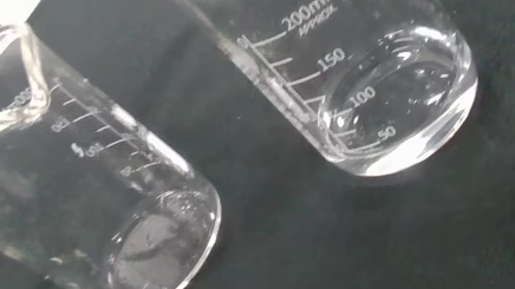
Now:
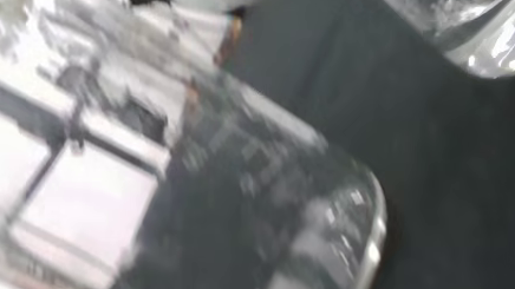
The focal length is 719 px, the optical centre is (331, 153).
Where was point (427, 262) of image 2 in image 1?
[240, 268]
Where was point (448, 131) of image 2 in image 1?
[268, 184]
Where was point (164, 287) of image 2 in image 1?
[82, 257]
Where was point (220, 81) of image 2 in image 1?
[135, 131]
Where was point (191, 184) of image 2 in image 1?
[111, 201]
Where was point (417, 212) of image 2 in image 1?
[240, 232]
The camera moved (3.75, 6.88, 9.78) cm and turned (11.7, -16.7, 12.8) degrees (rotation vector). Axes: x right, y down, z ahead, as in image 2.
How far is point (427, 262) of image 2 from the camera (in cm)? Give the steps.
Match in image 1: (240, 268)
Lens distortion: small
Corrected for the turn = (240, 268) rotated by (-11.7, 16.7, -12.8) degrees = (498, 423)
Shift in y = 423 - 262 = 161 px
Pixels from centre = 423 - 153 = 270 px
Depth = (focal length × move down - pixels from centre × move ahead) / shift = (719 × 6.88 - 270 × 9.78) / 161 = (4946.72 - 2640.6) / 161 = 2306.12 / 161 = 14.3 cm
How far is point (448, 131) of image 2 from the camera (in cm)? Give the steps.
Match in image 1: (268, 184)
Lens distortion: small
Corrected for the turn = (268, 184) rotated by (-11.7, 16.7, -12.8) degrees = (506, 326)
Shift in y = 326 - 131 = 195 px
Pixels from centre = 326 - 153 = 173 px
Depth = (focal length × move down - pixels from centre × move ahead) / shift = (719 × 6.88 - 173 × 9.78) / 195 = (4946.72 - 1691.94) / 195 = 3254.78 / 195 = 16.7 cm
